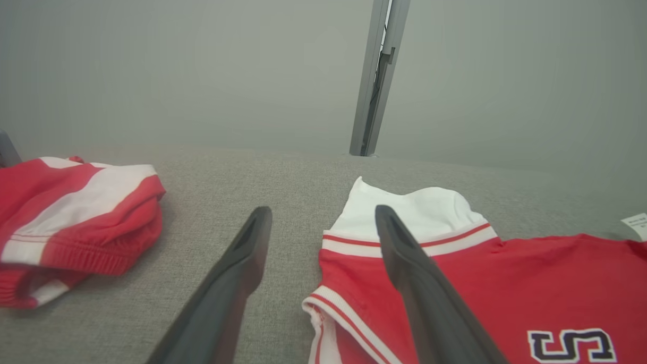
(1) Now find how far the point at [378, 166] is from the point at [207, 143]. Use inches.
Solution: around 20 inches
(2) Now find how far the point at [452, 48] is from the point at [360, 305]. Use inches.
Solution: around 25 inches
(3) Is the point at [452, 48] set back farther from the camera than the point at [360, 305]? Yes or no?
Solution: yes
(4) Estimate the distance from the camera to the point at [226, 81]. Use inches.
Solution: around 24 inches
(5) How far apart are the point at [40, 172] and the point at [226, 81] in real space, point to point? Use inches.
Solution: around 18 inches
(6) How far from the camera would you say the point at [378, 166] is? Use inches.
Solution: around 15 inches
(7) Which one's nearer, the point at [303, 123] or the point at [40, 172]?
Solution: the point at [40, 172]
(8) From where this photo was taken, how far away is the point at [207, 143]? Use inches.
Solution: around 27 inches
